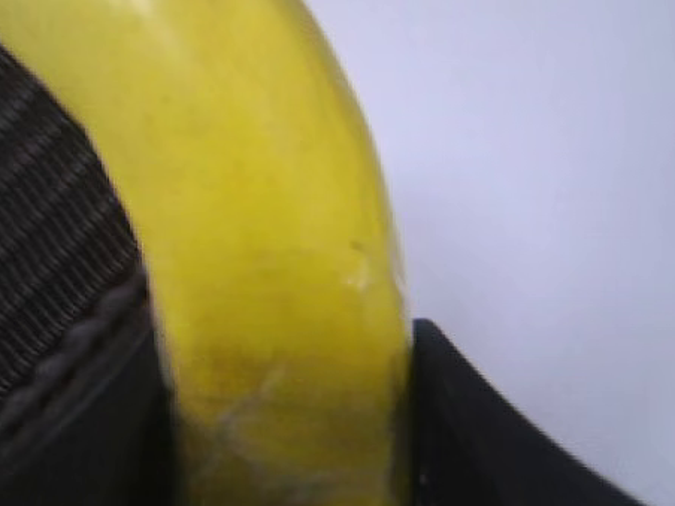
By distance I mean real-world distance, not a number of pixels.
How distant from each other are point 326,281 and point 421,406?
30 mm

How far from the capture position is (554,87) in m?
0.313

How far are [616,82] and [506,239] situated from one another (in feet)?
0.261

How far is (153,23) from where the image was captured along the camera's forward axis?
7.2 cm

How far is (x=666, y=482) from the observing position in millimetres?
304

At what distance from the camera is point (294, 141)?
0.075m

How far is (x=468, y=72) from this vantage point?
31.6 centimetres

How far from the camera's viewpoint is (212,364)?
0.263 ft

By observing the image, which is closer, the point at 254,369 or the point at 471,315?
the point at 254,369

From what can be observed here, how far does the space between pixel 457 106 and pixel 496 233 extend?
0.186ft

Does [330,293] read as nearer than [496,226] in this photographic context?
Yes

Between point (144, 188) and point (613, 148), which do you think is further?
point (613, 148)

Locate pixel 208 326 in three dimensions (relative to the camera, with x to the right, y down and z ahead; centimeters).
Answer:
(-1.4, 0.8, 7.9)

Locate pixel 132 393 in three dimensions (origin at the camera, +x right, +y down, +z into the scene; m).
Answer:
(-0.026, 0.018, 0.093)

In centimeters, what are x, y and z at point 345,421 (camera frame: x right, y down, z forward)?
(0.1, 1.9, 8.2)

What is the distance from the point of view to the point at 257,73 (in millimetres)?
74

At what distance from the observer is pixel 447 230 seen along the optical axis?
313 millimetres

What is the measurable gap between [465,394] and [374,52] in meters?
0.247

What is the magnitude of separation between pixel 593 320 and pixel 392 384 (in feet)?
0.802

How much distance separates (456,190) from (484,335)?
6.2cm

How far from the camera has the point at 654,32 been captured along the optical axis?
1.022 feet
